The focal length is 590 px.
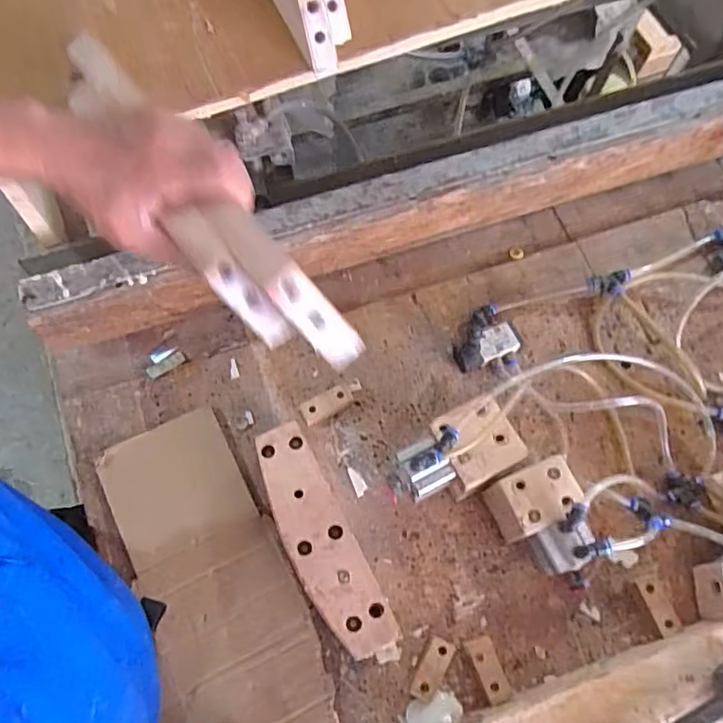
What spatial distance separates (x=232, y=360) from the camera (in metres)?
0.74

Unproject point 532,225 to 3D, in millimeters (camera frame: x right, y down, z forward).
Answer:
(233, -185, 847)

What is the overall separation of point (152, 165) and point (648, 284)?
0.62 meters

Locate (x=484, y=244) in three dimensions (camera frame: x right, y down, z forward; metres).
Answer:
(0.170, -0.161, 0.854)

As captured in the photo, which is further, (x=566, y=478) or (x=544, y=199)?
(x=544, y=199)

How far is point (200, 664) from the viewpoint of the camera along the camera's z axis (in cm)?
59.1

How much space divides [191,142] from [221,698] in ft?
1.73

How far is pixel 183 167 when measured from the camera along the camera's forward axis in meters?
0.45

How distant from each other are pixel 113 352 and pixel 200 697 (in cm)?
43.1

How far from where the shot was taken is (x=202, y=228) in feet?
1.49

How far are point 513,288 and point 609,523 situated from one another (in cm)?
32.0

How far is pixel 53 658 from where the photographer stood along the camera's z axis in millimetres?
329

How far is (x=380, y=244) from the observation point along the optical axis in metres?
0.76

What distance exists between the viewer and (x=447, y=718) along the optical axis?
0.57 metres

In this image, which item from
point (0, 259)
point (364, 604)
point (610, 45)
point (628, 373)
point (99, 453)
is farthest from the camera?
point (0, 259)

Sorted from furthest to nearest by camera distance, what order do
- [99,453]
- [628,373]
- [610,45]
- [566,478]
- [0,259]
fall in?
[0,259] > [610,45] > [628,373] > [99,453] > [566,478]

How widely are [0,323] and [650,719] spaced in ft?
5.96

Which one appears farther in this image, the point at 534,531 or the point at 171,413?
the point at 171,413

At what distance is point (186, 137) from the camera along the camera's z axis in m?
0.46

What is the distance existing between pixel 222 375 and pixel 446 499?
1.021 feet

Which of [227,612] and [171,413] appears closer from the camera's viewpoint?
[227,612]

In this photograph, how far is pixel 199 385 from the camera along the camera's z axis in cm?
72.4

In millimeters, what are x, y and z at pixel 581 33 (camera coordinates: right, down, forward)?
(672, -1006, 1954)
